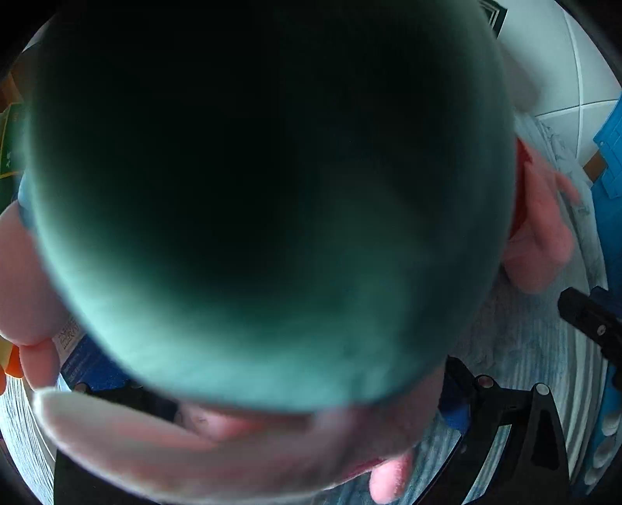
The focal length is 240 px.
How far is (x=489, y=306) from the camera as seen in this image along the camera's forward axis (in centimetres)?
13.2

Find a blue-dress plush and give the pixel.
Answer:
(23,272)

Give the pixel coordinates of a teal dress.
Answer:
(272,217)

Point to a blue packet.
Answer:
(89, 369)

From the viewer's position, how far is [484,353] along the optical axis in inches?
4.74

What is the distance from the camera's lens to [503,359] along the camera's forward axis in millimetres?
118

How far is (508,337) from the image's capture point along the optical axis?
0.12m
